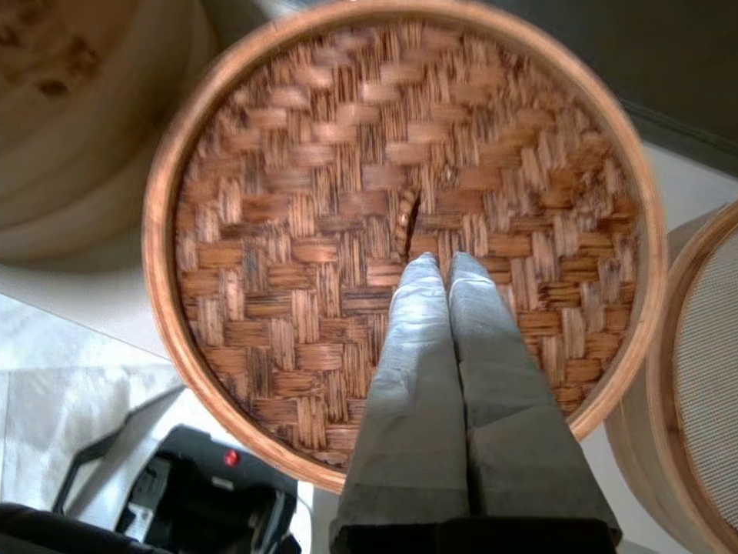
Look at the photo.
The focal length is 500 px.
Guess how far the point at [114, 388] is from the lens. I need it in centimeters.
Estimated at 147.8cm.
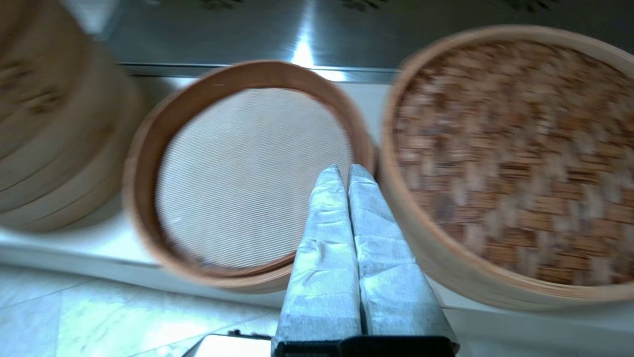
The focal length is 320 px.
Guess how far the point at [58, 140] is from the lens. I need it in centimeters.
Estimated at 33.9cm.
